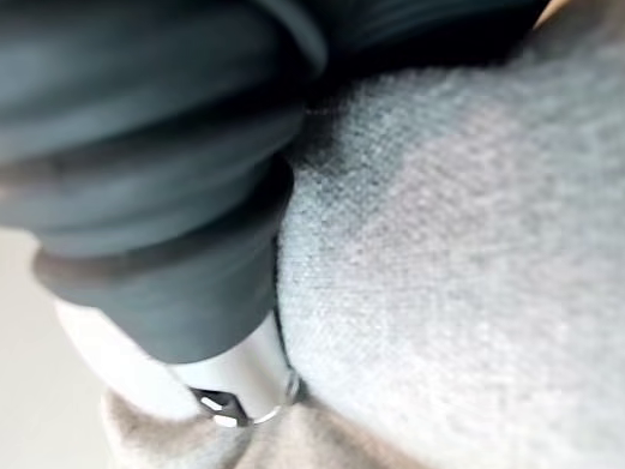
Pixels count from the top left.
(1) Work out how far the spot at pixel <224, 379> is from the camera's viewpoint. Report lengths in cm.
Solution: About 8.6 cm
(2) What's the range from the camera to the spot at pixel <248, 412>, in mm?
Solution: About 94 mm
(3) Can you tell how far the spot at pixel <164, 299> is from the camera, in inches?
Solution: About 2.6 in
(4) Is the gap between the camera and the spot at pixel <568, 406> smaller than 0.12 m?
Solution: Yes
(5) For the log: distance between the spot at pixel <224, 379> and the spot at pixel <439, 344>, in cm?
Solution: About 5.0 cm
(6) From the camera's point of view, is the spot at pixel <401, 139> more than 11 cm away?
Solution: No
